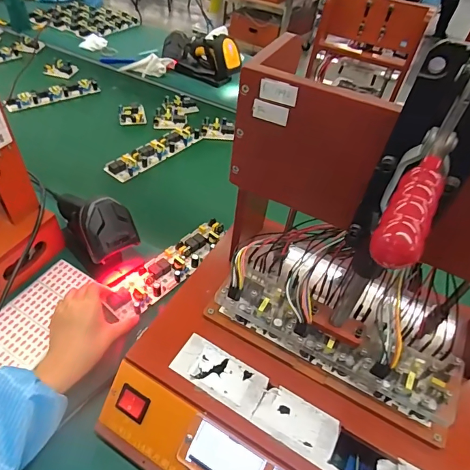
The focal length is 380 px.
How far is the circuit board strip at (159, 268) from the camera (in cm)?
60.8
